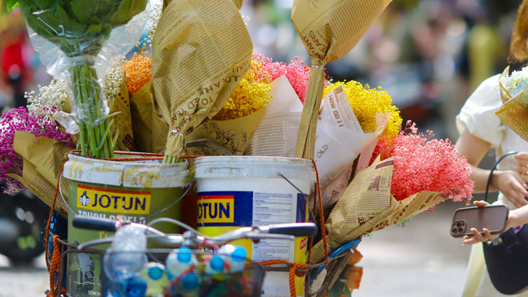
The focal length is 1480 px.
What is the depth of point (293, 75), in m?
5.12
